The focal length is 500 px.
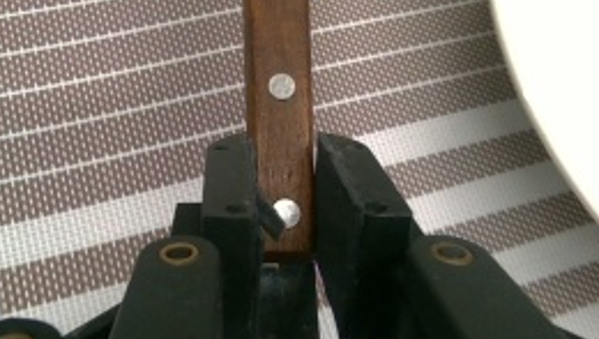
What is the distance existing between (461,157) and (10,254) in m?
0.136

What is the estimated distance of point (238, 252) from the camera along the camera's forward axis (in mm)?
75

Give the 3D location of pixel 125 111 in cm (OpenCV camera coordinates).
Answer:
(-5.1, -1.7, 14.2)

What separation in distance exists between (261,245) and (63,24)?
0.105 m

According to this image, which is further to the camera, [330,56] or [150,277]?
[330,56]

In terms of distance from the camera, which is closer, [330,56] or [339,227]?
[339,227]

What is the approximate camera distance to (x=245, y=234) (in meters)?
0.075

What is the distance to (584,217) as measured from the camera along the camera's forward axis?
171 mm

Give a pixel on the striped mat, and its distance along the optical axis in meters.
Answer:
(114, 68), 0.145 meters

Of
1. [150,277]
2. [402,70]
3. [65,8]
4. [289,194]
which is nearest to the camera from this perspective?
[150,277]

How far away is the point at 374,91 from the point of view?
16.5 cm

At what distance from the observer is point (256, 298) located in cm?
8.0

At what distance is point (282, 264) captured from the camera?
94mm

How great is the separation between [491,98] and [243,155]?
113 mm

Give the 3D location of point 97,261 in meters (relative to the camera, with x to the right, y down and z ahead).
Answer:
(-0.054, 0.025, 0.129)

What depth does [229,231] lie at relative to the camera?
75mm

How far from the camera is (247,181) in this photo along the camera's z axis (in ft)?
0.277

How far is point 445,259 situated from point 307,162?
0.034 meters
